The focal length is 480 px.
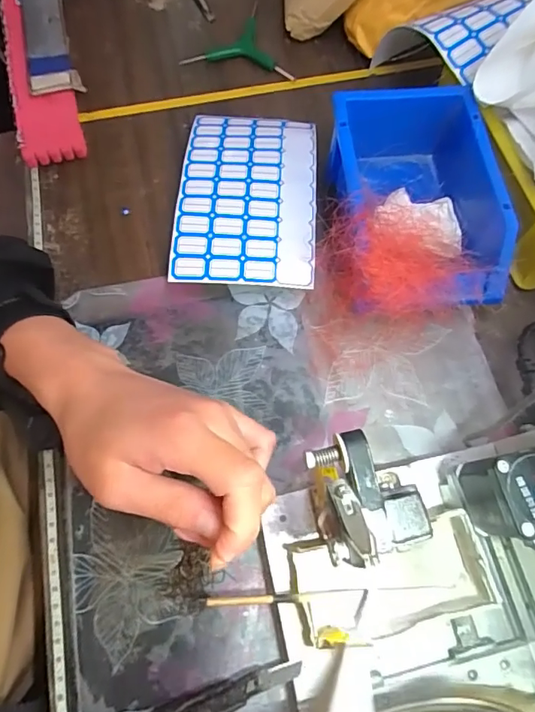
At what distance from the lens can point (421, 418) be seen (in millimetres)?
386

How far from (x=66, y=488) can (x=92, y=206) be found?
242 millimetres

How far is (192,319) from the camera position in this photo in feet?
1.333

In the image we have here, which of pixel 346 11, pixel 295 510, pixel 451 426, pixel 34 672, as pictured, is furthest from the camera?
pixel 346 11

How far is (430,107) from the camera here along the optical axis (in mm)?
398

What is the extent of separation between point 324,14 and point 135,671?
0.593 metres

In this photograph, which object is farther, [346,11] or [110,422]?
[346,11]

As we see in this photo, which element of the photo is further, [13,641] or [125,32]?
[125,32]

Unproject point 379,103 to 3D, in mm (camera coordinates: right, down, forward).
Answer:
(97, -219, 392)

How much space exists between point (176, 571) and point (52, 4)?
21.74 inches

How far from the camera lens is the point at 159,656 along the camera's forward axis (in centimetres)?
33.8

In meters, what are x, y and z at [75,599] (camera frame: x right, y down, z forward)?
(-0.127, 0.158, 0.347)

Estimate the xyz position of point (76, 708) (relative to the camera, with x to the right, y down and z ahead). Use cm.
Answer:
(-11.8, 21.4, 33.1)

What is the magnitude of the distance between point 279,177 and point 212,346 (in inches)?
6.49

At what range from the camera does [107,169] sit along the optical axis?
443 mm

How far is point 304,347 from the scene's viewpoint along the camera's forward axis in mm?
398

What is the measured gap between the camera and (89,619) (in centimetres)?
34.3

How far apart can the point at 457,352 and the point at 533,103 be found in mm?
207

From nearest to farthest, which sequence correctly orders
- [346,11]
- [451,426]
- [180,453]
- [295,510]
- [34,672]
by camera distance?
[180,453], [295,510], [451,426], [34,672], [346,11]

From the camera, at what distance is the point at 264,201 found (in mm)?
411

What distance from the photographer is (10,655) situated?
41.3cm

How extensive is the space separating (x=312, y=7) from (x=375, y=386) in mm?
397

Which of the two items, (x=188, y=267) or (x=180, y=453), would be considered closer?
(x=180, y=453)
